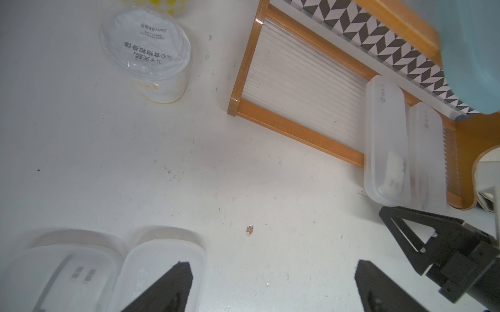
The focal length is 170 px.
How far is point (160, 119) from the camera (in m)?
0.212
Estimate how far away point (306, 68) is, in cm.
30.0
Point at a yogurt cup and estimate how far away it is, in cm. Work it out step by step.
Pixel: (144, 42)
Opposite edges: (126, 70), (176, 23)
Apparent size = √((176 - 126)² + (70 - 23)²) = 69 px
Actual size ≈ 6.6 cm
Distance from the camera = focal length × actual size / apparent size = 170 × 6.6 / 69 = 16.3 cm
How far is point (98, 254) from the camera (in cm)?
16.9
